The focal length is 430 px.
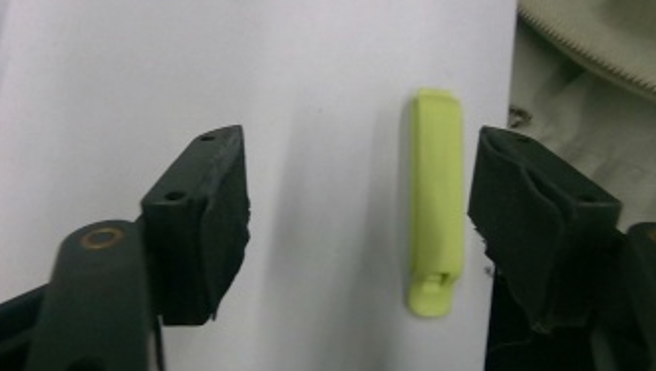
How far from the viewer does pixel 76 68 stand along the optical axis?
0.127m

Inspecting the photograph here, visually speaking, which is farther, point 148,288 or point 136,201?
point 136,201

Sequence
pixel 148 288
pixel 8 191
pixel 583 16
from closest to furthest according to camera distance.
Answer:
pixel 148 288 < pixel 8 191 < pixel 583 16

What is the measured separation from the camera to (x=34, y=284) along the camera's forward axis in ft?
0.393

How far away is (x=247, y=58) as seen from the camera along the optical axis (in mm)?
132

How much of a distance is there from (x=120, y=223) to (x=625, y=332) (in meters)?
0.086

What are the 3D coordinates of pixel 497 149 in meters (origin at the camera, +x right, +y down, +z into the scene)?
(0.036, -0.008, 0.091)

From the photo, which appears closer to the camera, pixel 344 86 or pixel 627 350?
pixel 627 350

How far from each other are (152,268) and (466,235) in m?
0.094

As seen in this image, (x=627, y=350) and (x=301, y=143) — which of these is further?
(x=301, y=143)

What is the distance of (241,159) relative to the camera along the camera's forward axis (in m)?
0.097

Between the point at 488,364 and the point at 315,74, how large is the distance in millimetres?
108

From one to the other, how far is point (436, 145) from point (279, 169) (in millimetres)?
47

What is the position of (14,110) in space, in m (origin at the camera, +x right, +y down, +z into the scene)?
(-0.090, -0.022, 0.124)

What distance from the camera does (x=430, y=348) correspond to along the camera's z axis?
0.129 meters

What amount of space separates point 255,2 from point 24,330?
4.23 inches

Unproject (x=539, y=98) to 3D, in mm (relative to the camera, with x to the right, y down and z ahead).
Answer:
(104, -43, 210)

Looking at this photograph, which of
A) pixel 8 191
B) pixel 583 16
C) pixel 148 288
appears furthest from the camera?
pixel 583 16

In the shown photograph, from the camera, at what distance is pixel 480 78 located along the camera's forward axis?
139mm

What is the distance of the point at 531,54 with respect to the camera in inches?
8.27

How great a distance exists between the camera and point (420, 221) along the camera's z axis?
0.125 metres

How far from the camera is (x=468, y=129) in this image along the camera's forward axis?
0.449ft

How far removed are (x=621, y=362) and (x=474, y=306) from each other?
0.211 ft
